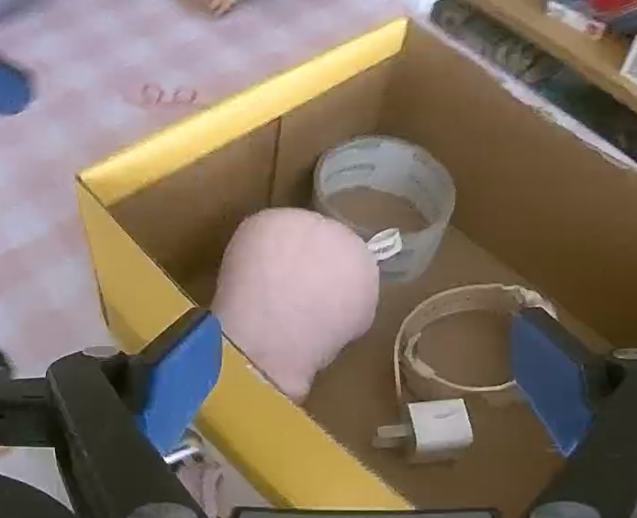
Q: How distant is the surface at (395, 436) from the surface at (15, 432), in centimetres? Answer in a sentence.
A: Measured in 3D, the distance from the surface at (15, 432) to the surface at (395, 436) is 24.9 centimeters.
Q: Which is closer to where the photo was taken from, the surface at (15, 432) or the surface at (617, 223)? Answer in a sentence.
A: Of the surface at (15, 432) and the surface at (617, 223), the lower depth value goes to the surface at (15, 432).
Q: Give me the depth of the surface at (187, 103). Use centimetres. Answer in a sentence.
A: The depth of the surface at (187, 103) is 48.1 centimeters.
Q: How far apart, point to point, are the surface at (187, 103) and the surface at (87, 99), in centimetres? Answer in a sentence.
A: The 3D distance between the surface at (187, 103) and the surface at (87, 99) comes to 7.5 centimeters.
Q: Guess how far the surface at (139, 80) is from the lens. Use centimetres. Answer in a sentence.
A: From the viewpoint of this photo, the surface at (139, 80) is 49.2 centimeters away.
Q: What's the depth to the surface at (40, 77), in centimetres? Answer in a sentence.
A: Looking through the camera, the surface at (40, 77) is about 48.0 centimeters away.
